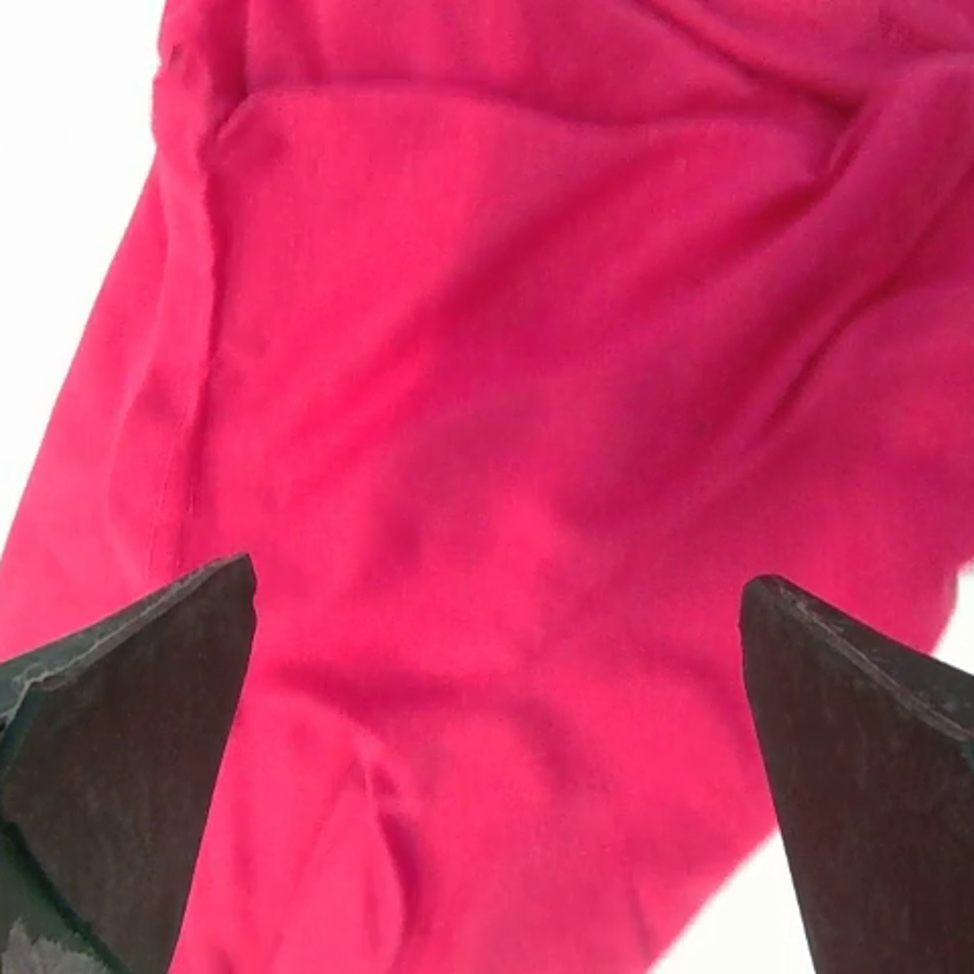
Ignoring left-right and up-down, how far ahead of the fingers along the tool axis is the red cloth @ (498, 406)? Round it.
Looks like 7 centimeters.

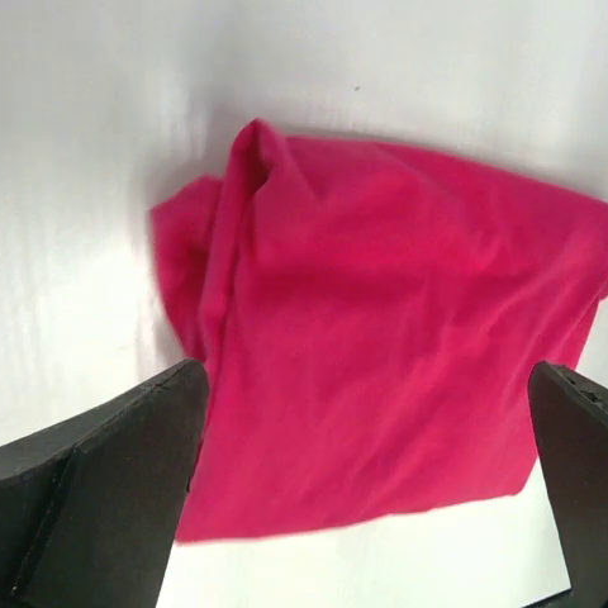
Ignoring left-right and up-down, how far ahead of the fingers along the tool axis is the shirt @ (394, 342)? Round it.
Looks like 8 centimeters.

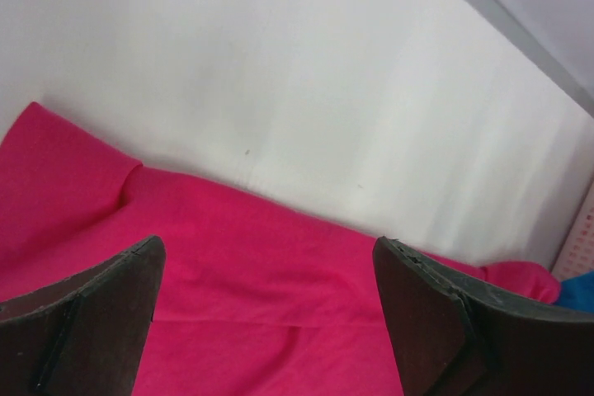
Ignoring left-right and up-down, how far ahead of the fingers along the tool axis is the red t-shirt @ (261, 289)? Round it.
Looks like 4 centimeters.

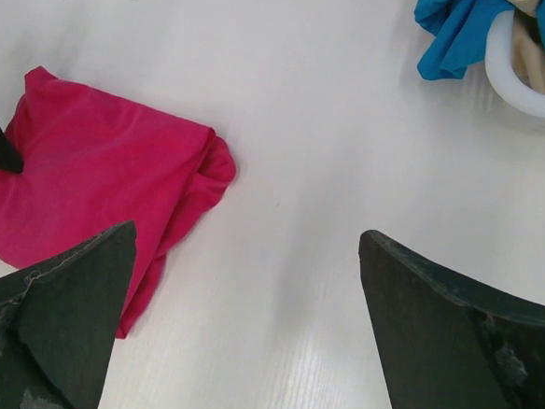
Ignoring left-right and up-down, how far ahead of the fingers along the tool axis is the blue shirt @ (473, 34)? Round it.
Looks like 16 centimeters.

